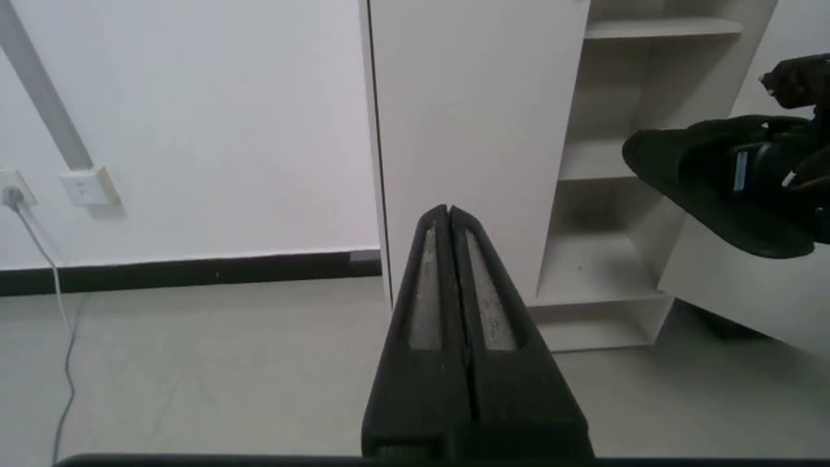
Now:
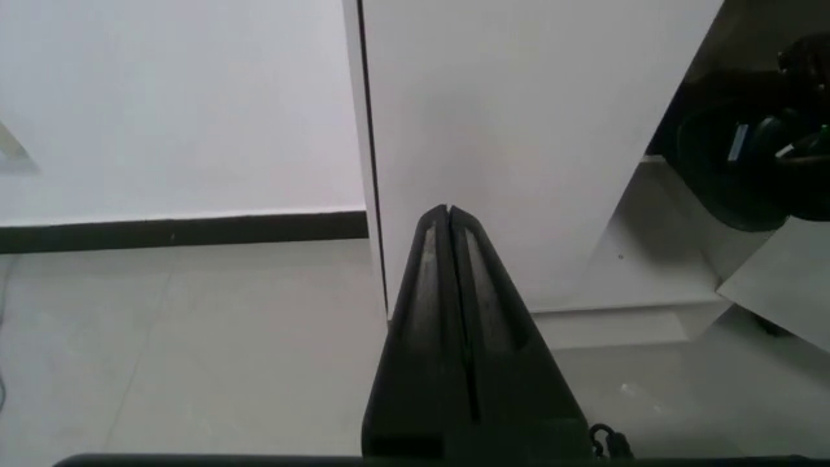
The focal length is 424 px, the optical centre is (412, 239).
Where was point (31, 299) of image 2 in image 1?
[98, 325]
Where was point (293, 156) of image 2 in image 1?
[320, 203]
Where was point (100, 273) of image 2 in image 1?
[155, 305]
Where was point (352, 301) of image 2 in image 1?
[364, 321]
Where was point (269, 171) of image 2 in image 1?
[300, 216]
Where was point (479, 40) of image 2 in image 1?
[446, 91]
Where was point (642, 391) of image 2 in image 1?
[611, 382]
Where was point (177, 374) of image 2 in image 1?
[218, 378]
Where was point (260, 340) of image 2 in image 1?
[288, 351]
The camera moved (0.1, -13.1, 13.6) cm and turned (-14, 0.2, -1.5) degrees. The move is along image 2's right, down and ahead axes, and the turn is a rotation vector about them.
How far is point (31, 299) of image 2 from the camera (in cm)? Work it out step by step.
Same point in image 1: (98, 325)
Lens distortion: small
Without the rotation = (98, 325) rotated by (14, -0.2, 1.5) degrees = (100, 212)
Shift in y = 212 - 299 = -87 px
Pixels from centre = 212 - 239 = -27 px
Depth = (focal length * move down - pixels from centre * move ahead) / shift = (424 * (-13.1) - (-27) * 13.6) / (-87) = (-5554.4 - (-367.2)) / (-87) = -5187.2 / (-87) = 59.6 cm
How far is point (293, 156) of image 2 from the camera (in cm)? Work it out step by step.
Same point in image 1: (320, 203)
Lens distortion: small
Without the rotation = (320, 203) rotated by (14, -0.2, 1.5) degrees = (316, 92)
Shift in y = 92 - 156 = -64 px
Pixels from centre = 92 - 239 = -147 px
Depth = (focal length * move down - pixels from centre * move ahead) / shift = (424 * (-13.1) - (-147) * 13.6) / (-64) = (-5554.4 - (-1999.2)) / (-64) = -3555.2 / (-64) = 55.5 cm
